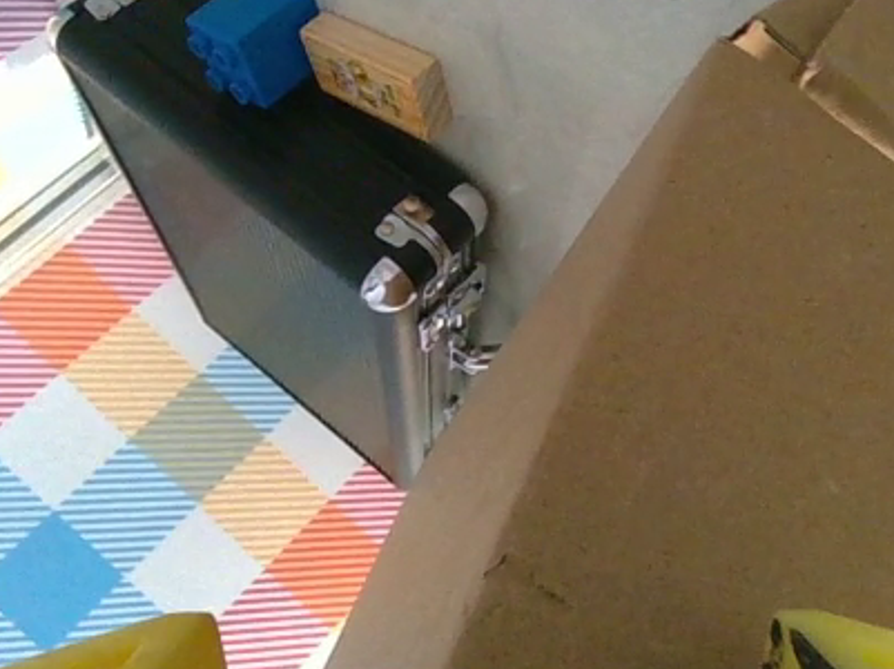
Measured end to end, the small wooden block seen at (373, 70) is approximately 2.5 inches.
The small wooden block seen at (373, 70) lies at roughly 12.3 inches from the camera.
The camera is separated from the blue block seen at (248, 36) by 12.6 inches.
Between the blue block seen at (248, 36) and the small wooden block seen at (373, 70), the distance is 1.9 inches.
